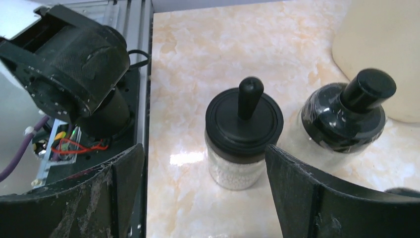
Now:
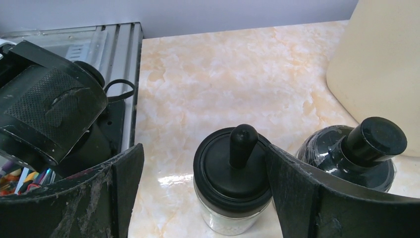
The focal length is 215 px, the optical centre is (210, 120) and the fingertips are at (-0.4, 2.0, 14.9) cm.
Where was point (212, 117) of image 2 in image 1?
[222, 85]
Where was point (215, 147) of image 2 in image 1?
[225, 101]
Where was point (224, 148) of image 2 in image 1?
[233, 101]
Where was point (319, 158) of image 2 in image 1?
[320, 109]
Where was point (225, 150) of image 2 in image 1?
[234, 104]
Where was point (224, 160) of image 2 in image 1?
[232, 112]
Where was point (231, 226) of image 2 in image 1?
[237, 177]
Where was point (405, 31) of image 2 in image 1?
out of view
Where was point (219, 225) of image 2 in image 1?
[226, 175]
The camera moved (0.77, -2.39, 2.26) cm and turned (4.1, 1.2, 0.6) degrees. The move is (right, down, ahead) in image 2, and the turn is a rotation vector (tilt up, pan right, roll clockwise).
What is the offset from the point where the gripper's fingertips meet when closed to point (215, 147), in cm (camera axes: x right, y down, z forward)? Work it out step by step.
Match in image 1: (225, 101)
Lens distortion: small
Without the rotation = (225, 101) rotated by (-4.1, -1.2, -0.6) degrees = (220, 116)
Parallax in y = 116 - 147 = -31 px
Pixels from centre = 116 - 120 = -4 px
Depth = (focal length × move down - pixels from centre × move ahead) / parallax = (215 × (-2.39) - (-4) × 2.26) / (-31) = (-513.85 - (-9.04)) / (-31) = -504.81 / (-31) = 16.3 cm
Right of the camera = (x - centre x) × depth / focal length = (215 - 210) × 16.3 / 215 = 0.4 cm
Down from the camera = (y - centre y) × depth / focal length = (147 - 120) × 16.3 / 215 = 2.0 cm
Offset = (right, down, depth) - fingertips = (0.4, 2.0, 16.3) - (-0.4, 2.0, 14.9) = (0.8, 0.0, 1.4) cm
Is that point where the fingertips would close? maybe
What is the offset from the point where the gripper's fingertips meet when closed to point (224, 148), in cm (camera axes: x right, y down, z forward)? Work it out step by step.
Match in image 1: (233, 101)
Lens distortion: small
Without the rotation = (233, 101) rotated by (-4.1, -1.2, -0.6) degrees = (228, 116)
Parallax in y = 116 - 148 = -32 px
Pixels from centre = 116 - 120 = -4 px
Depth = (focal length × move down - pixels from centre × move ahead) / parallax = (215 × (-2.39) - (-4) × 2.26) / (-32) = (-513.85 - (-9.04)) / (-32) = -504.81 / (-32) = 15.8 cm
Right of the camera = (x - centre x) × depth / focal length = (224 - 210) × 15.8 / 215 = 1.0 cm
Down from the camera = (y - centre y) × depth / focal length = (148 - 120) × 15.8 / 215 = 2.1 cm
Offset = (right, down, depth) - fingertips = (1.0, 2.1, 15.8) - (-0.4, 2.0, 14.9) = (1.4, 0.1, 0.9) cm
Is that point where the fingertips would close? maybe
